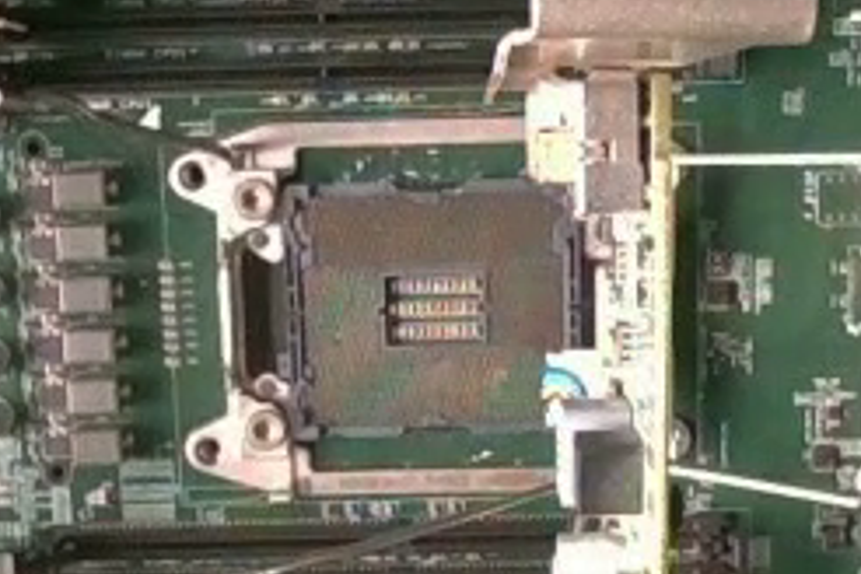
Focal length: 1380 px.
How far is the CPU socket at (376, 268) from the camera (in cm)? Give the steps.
Real size ≈ 7.6 cm
Edge pixels: (376, 120), (376, 495)
Size in pixels = 495 - 120 = 375 px
Distance from the camera = focal length · real size / size in pixels = 1380 · 7.6 / 375 = 28.0 cm
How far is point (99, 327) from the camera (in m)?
0.277
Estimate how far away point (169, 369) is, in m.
0.282
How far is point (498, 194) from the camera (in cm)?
27.5
